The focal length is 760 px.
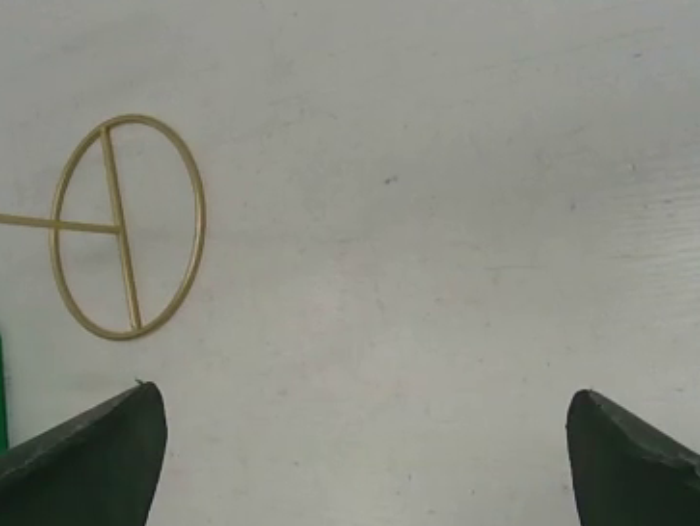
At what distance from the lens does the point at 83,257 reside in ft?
1.71

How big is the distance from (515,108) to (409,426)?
0.527 ft

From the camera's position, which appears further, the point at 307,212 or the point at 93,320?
the point at 93,320

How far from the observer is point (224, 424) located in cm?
43.9

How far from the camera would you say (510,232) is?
34.8 cm

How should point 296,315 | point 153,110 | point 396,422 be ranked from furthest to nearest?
point 153,110
point 296,315
point 396,422

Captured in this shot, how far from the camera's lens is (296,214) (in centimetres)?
42.0

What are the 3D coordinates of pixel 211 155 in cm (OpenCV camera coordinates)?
(-8.2, -6.3, 46.0)

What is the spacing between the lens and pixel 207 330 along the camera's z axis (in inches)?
17.78

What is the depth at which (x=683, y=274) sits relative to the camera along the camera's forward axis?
30.3cm

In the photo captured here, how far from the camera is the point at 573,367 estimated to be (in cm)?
32.5

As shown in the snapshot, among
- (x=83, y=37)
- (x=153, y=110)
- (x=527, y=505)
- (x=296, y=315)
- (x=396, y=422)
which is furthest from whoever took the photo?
(x=83, y=37)

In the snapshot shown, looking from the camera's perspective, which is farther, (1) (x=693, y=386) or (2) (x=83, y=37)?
(2) (x=83, y=37)

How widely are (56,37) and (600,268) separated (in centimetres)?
42.1

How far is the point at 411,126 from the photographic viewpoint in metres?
0.38

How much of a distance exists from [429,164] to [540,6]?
0.09 m

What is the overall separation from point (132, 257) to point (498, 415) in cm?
26.7

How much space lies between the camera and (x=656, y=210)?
0.31 meters

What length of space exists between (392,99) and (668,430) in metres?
0.21

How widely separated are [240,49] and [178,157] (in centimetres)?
7.6

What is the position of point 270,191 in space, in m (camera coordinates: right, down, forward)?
(-0.044, -0.039, 0.432)

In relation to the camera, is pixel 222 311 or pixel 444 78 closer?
pixel 444 78

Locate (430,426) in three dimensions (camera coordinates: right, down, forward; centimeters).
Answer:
(4.0, 8.0, 36.3)
